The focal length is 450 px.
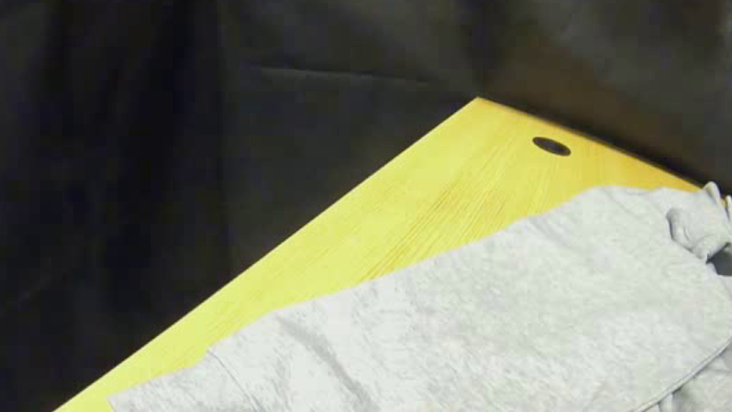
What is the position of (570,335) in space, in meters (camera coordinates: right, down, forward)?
(0.132, 0.088, 0.247)

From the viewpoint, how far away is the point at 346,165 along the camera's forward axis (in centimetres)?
72.9

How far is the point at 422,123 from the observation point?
68.8 centimetres

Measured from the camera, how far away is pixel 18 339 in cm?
37.8

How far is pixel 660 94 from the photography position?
52.6cm

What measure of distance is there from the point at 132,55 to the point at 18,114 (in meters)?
0.174

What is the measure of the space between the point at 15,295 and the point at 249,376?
15.11 inches

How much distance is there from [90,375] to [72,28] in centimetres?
52.8

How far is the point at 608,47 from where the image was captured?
53.4 cm

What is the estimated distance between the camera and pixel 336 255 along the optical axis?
29.2 cm

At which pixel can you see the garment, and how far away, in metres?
(500, 332), 0.245 metres

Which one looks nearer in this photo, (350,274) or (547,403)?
(547,403)

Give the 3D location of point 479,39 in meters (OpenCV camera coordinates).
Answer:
(0.178, -0.288, 0.618)

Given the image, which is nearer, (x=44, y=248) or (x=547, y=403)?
(x=547, y=403)

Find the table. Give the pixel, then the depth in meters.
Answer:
[389,208], 0.357 meters

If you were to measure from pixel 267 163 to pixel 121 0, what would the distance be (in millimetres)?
393

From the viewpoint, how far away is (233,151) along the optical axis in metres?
0.716

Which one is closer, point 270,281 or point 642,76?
point 270,281

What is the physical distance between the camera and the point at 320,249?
0.970 feet
